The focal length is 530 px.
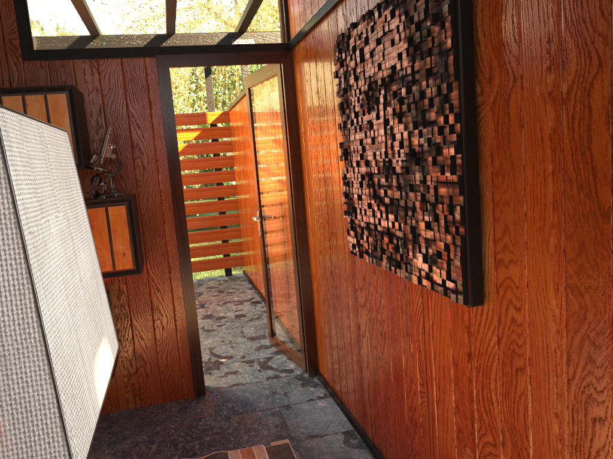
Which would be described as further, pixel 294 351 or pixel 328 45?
pixel 294 351

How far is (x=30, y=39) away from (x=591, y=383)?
2.85m

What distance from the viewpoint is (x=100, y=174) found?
9.27ft

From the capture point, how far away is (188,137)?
19.8 ft

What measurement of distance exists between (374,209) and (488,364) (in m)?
0.70

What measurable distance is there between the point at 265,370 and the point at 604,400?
102 inches

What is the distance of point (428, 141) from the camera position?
4.69 ft

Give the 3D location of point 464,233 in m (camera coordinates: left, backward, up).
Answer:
(-0.39, -1.32, -0.01)

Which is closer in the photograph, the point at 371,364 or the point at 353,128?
the point at 353,128

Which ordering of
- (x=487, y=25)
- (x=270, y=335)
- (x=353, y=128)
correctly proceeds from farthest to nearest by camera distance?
(x=270, y=335) > (x=353, y=128) > (x=487, y=25)

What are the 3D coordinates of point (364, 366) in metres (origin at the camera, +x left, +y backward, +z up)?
(-0.26, -2.37, -0.61)

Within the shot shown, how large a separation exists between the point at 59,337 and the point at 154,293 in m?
2.65

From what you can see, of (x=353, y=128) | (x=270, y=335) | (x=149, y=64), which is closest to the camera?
(x=353, y=128)

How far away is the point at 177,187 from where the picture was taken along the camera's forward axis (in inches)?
115

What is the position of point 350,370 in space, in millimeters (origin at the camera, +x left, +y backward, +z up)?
(-214, -2587, -690)

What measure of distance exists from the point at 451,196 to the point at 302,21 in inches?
68.5

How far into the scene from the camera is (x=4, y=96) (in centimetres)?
239

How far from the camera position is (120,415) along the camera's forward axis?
115 inches

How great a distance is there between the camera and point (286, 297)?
3.48 metres

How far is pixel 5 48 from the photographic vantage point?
265 cm

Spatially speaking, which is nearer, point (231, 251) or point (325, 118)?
point (325, 118)

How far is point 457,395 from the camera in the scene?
1563 mm

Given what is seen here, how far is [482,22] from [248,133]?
3.79 metres
